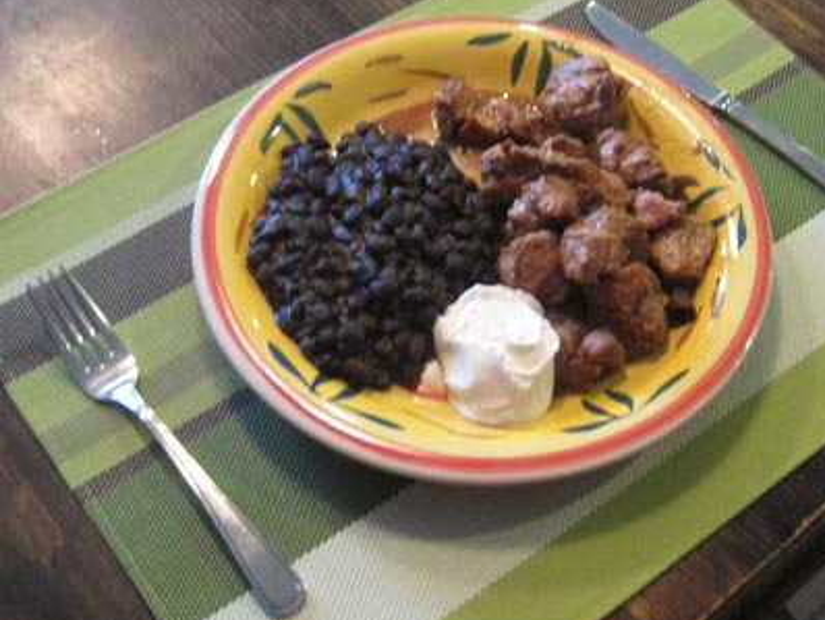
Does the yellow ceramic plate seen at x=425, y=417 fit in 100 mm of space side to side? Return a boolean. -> False
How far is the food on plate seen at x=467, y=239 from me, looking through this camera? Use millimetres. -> Close to 726 mm.
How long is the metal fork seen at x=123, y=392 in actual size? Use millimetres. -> Looks like 187 mm.
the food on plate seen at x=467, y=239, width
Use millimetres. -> About 213 mm across.
